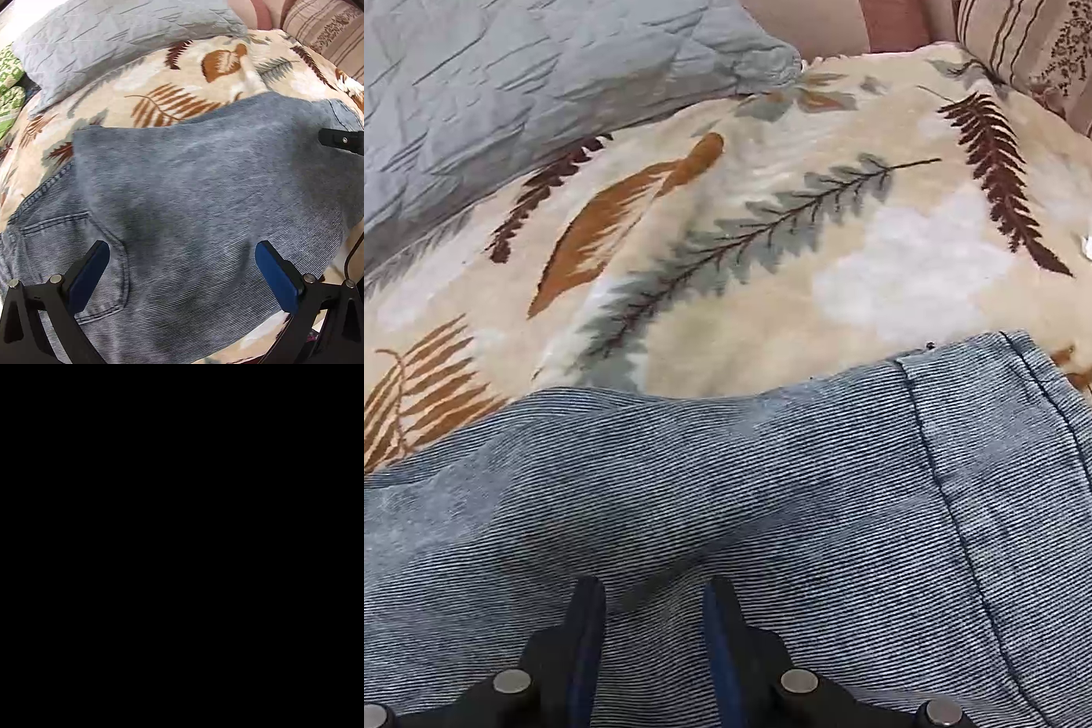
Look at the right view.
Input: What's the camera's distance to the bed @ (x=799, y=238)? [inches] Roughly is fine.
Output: Roughly 10 in.
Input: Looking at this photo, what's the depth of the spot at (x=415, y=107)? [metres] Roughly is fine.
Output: Roughly 0.34 m.
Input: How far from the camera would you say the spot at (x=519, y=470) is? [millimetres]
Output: Roughly 138 mm.
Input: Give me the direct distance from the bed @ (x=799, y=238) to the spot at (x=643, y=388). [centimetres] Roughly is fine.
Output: Roughly 13 cm.
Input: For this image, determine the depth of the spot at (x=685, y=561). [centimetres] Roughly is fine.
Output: Roughly 13 cm.
